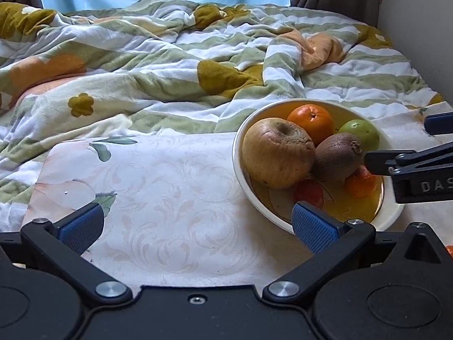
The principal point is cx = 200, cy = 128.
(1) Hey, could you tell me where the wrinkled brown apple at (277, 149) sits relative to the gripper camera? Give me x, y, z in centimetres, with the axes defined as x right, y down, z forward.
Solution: [6.9, 1.0, 24.9]
